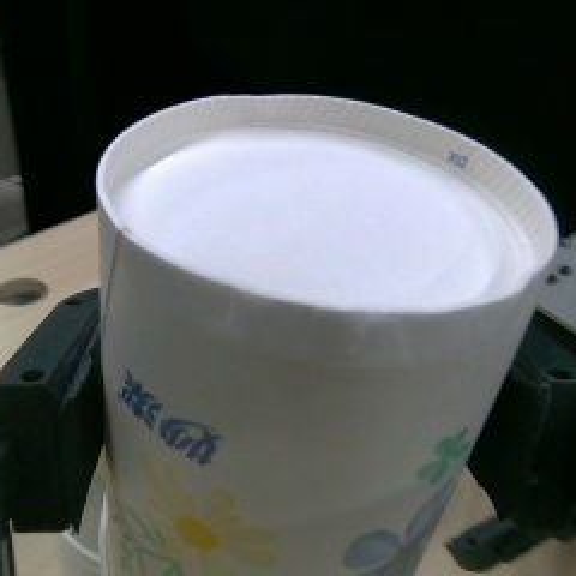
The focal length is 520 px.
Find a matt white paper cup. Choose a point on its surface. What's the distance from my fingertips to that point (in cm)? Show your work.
Where the fingertips would meet: pixel (265, 322), depth ≈ 11.4 cm
Matt white paper cup: pixel (313, 361), depth ≈ 5.1 cm
Forward = object depth − fingertip depth = 5.1 − 11.4 = -6.3 cm
Right of the fingertips ≈ -0.1 cm
Down from the fingertips ≈ 0.0 cm
Distance = √(forward² + right² + down²) = √((-6.3)² + (-0.1)² + 0.0²) = 6.3 cm
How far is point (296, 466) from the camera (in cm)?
5.8
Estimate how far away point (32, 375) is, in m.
0.071
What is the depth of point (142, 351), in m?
0.060
